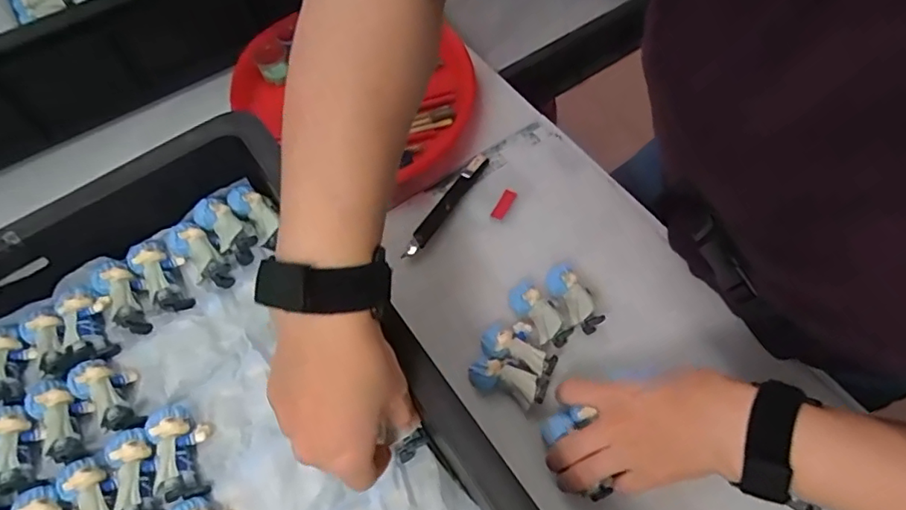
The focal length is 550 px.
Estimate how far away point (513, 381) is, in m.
0.422
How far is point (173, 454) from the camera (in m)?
0.349
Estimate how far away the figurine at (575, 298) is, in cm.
47.0
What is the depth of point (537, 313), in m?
0.448
